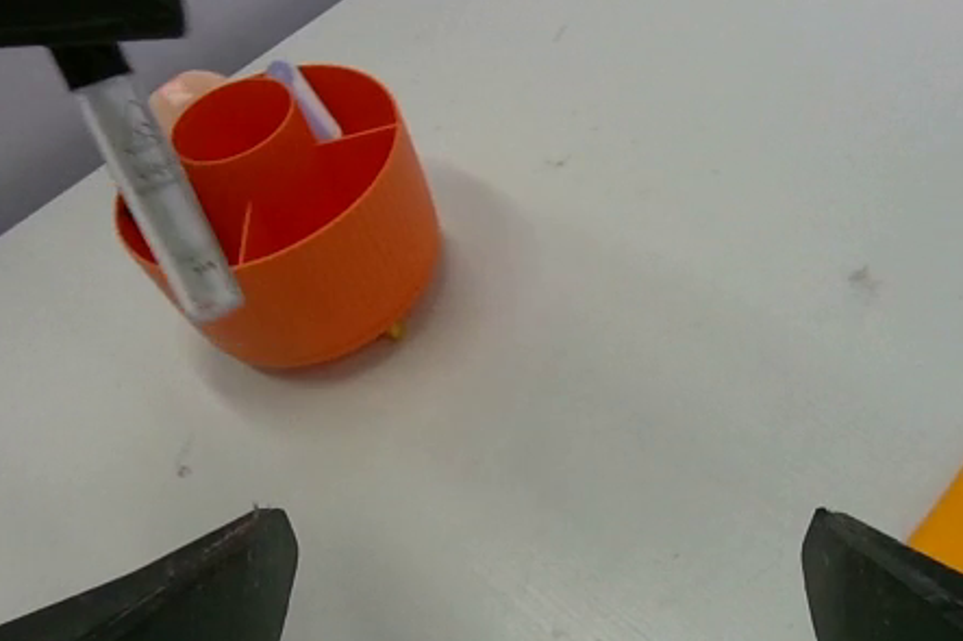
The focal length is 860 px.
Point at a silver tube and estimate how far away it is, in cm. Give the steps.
Location: (161, 198)
Edge pixels: (101, 81), (219, 316)
Span in the image = sqrt((219 - 101)^2 + (316 - 81)^2) = 263 px
Physical span: about 5.8 cm
Depth = focal length * physical span / span in the image = 860 * 5.8 / 263 = 19.0 cm
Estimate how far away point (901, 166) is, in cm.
45.6
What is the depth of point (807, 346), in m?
0.404
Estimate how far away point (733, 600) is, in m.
0.344
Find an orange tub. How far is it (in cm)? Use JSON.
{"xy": [346, 240], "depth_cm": 38.7}
